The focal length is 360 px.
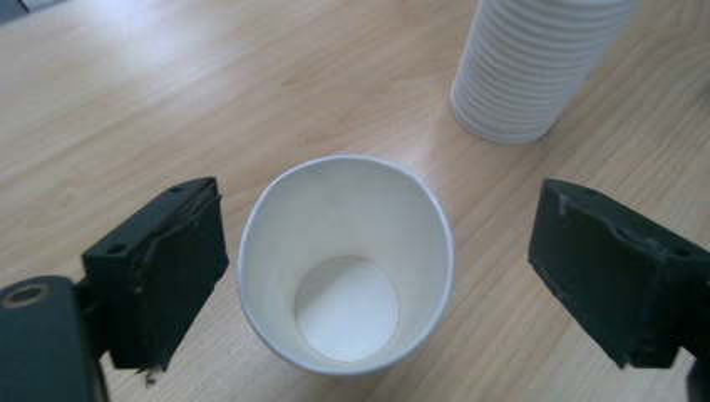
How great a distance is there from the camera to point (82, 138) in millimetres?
240

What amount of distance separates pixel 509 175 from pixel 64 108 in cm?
30.6

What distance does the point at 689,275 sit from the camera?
0.197 ft

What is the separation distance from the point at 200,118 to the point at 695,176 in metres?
0.326

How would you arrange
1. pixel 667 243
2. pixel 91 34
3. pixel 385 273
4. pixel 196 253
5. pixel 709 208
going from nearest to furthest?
pixel 667 243 < pixel 196 253 < pixel 385 273 < pixel 709 208 < pixel 91 34

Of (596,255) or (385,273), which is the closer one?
(596,255)

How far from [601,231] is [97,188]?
25.5cm

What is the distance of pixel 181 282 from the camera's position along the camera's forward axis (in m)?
0.078

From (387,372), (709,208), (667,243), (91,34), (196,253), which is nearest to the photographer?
(667,243)

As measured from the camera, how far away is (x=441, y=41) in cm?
29.3

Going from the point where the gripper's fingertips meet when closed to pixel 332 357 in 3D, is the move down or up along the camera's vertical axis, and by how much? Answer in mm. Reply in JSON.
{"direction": "down", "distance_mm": 68}

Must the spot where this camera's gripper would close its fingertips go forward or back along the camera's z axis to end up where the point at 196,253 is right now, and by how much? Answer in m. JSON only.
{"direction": "back", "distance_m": 0.029}

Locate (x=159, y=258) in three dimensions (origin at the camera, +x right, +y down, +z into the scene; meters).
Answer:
(-0.038, 0.011, 0.071)

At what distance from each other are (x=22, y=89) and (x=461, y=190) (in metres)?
0.317

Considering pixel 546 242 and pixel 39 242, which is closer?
pixel 546 242

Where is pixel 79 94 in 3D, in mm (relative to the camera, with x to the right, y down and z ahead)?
(-199, -77, 260)

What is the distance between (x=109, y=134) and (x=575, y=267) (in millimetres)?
274

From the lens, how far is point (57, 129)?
9.58 inches

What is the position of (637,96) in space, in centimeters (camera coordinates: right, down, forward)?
(20.7, -7.7, 26.5)

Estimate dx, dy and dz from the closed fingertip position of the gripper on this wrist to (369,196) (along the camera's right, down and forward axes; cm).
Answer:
(-0.4, -0.9, 4.1)

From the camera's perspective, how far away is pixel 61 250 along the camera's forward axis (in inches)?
7.91

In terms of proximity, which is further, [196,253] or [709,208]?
[709,208]

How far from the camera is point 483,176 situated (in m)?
0.227

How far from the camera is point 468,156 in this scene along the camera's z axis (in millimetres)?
235

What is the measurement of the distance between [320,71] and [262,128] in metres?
0.067

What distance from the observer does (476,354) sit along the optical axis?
17.6 cm

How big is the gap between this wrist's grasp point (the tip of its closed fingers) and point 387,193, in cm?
3.7
